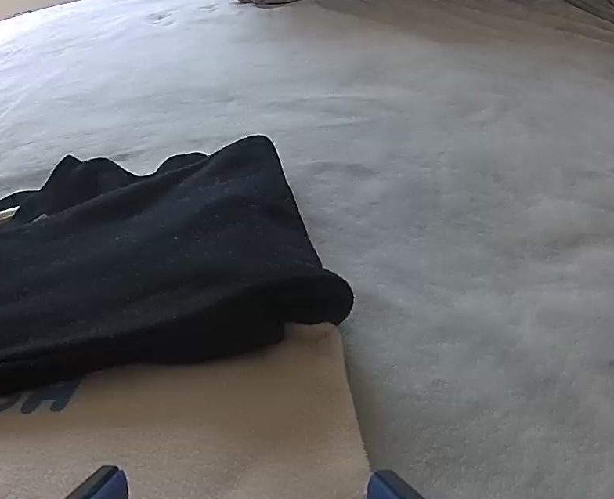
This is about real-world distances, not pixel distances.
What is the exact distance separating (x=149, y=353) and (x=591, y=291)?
0.188 m

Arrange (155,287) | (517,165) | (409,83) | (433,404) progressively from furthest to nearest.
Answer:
(409,83), (517,165), (155,287), (433,404)

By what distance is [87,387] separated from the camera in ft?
0.664

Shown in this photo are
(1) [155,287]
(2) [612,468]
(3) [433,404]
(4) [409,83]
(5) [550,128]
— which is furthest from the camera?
(4) [409,83]

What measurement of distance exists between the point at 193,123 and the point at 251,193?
18.3 centimetres

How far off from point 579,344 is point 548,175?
141 millimetres

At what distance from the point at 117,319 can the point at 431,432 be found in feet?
0.398

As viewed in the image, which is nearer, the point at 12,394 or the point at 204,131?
the point at 12,394

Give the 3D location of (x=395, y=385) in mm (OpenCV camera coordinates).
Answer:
(32, 47, 200)

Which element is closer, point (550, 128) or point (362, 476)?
point (362, 476)

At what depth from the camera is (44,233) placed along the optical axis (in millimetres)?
286

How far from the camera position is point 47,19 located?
106.2cm

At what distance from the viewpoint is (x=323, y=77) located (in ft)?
1.599

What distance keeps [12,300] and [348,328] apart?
5.93 inches

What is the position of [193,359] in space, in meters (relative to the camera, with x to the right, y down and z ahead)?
(-0.042, 0.041, 0.210)

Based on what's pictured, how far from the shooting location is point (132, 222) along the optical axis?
0.911ft

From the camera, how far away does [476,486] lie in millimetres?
162

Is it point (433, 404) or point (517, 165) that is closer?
point (433, 404)

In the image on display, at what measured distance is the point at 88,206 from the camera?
29.6cm

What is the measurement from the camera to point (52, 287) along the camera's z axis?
0.796 ft

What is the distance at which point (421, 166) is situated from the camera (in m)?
0.337

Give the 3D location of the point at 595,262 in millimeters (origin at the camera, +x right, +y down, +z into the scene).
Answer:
(137, 2, 253)

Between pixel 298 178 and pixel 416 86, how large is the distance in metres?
0.176
